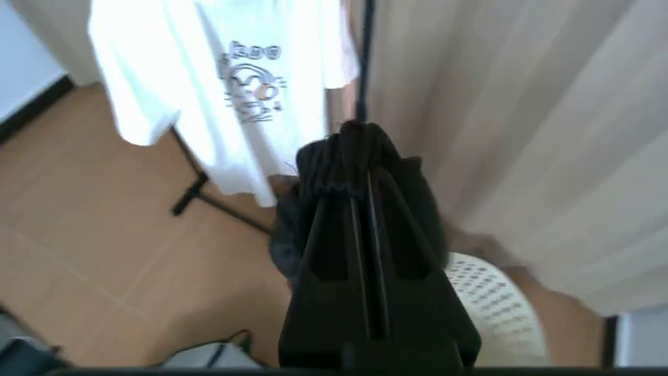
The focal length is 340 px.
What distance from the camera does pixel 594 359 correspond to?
1189 millimetres

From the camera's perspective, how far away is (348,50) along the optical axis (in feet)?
2.714

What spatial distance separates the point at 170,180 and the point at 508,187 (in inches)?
54.43

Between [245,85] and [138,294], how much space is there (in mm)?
978

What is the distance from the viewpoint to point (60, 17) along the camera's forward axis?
1.369 m

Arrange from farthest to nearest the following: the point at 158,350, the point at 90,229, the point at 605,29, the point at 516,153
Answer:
the point at 90,229
the point at 158,350
the point at 516,153
the point at 605,29

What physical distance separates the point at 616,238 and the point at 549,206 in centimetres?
19.5

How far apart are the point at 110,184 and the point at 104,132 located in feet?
1.101

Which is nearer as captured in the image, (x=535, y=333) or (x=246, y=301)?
(x=535, y=333)

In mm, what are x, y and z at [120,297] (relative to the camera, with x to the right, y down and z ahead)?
(-817, 422, 1295)

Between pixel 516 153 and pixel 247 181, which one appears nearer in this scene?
pixel 516 153

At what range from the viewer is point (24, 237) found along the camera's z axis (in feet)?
4.638

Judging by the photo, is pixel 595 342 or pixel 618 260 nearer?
pixel 618 260

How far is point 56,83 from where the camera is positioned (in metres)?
1.887

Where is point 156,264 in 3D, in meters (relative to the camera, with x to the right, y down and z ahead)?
(-0.713, 0.312, 1.365)

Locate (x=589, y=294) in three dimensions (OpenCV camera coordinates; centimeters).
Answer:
(92.9, 38.8, 122.9)

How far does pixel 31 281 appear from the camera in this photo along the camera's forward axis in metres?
1.320

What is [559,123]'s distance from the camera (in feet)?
2.360

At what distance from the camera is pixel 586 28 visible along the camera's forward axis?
579 millimetres

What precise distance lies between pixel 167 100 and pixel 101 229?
1.020 meters

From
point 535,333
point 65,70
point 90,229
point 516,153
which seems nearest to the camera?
point 516,153

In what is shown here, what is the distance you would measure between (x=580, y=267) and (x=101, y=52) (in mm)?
1426

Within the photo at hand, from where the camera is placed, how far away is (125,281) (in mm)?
1327
